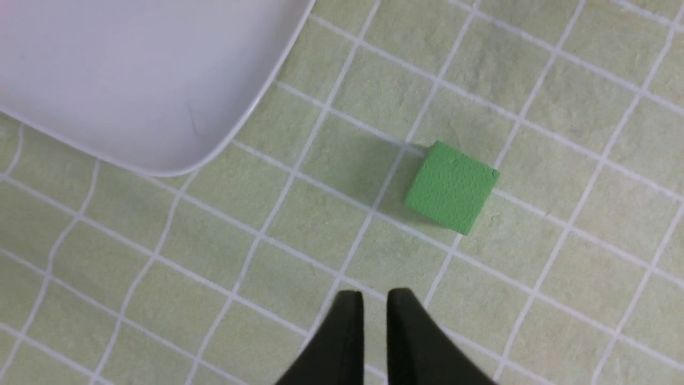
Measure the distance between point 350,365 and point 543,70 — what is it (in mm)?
227

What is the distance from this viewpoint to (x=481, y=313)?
0.868ft

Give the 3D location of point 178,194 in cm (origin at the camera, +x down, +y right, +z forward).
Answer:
(-0.4, -9.8, 27.4)

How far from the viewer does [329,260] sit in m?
0.27

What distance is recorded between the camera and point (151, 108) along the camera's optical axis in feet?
0.89

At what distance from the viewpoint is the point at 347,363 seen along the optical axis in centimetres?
8.6

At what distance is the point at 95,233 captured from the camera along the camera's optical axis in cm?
27.6

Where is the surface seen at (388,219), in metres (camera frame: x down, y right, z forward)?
(0.010, 0.020, 0.268)

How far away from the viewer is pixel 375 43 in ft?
0.88

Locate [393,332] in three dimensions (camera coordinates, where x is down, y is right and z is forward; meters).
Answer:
(0.029, 0.009, 0.108)

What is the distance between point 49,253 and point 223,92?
0.14 metres

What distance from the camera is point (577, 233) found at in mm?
262

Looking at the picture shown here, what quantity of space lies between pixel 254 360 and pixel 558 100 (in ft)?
0.72

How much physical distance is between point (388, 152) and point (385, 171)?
0.037ft

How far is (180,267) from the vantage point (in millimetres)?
273

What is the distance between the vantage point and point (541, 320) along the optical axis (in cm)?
26.3

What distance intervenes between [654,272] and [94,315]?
1.013 feet

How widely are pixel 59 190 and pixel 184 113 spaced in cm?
8.6
